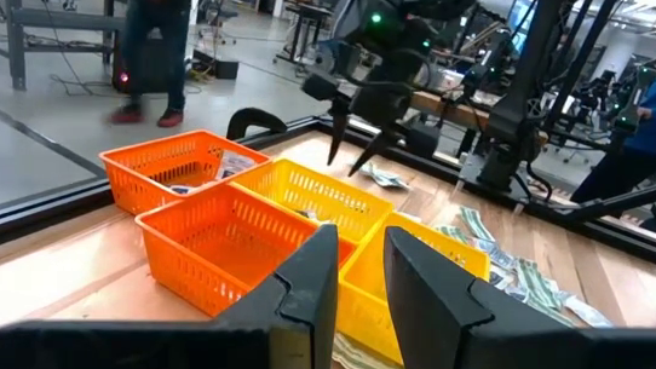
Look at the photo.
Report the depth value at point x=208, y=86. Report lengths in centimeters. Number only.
325.2

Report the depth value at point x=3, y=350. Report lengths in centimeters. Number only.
3.4

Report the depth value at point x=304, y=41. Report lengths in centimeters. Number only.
412.9

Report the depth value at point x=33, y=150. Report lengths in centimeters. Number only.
185.6

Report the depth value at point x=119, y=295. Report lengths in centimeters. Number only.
30.1

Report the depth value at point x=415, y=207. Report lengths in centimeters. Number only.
58.5

